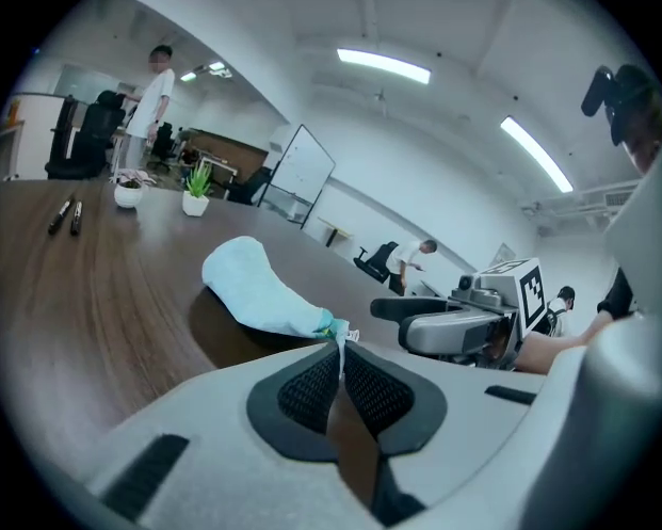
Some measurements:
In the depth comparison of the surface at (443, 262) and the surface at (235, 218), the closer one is the surface at (235, 218).
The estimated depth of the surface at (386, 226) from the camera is 2.80m.
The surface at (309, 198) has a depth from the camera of 2.78m.
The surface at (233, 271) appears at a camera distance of 0.18m.
